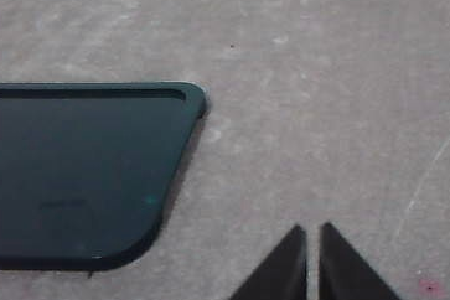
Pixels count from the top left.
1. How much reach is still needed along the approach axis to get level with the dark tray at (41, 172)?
18.4 centimetres or so.
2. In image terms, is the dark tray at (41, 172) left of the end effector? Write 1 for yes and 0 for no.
1
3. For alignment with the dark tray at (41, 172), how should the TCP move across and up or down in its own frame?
Move the gripper 15.5 centimetres to the left and 7.9 centimetres down.
